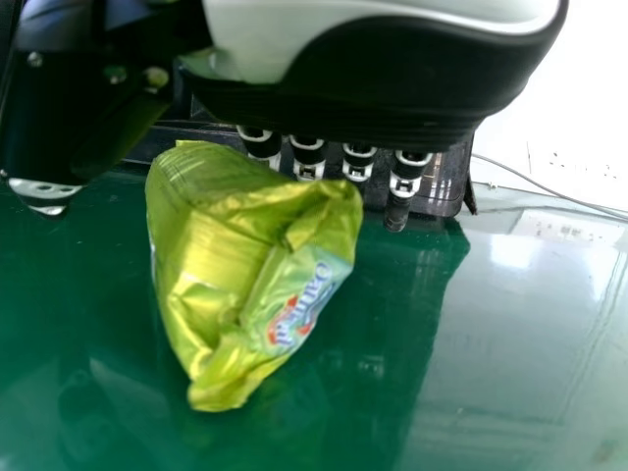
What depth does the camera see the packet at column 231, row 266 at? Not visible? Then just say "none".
3.0 inches.
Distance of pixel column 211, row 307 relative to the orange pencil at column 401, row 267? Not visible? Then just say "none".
none
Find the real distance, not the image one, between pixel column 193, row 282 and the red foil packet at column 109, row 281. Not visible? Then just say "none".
none
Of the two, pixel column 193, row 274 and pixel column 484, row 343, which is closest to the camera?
Pixel column 193, row 274.
